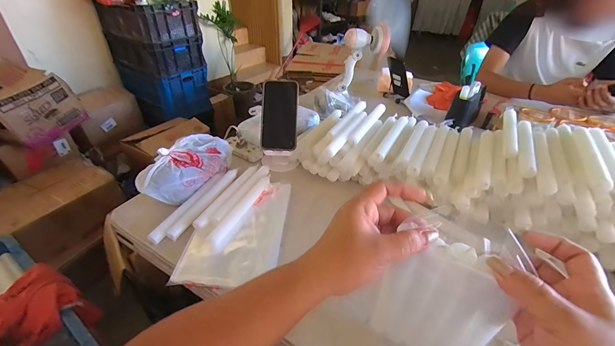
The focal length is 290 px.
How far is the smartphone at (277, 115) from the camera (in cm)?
64.2
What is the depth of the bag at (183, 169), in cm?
59.2
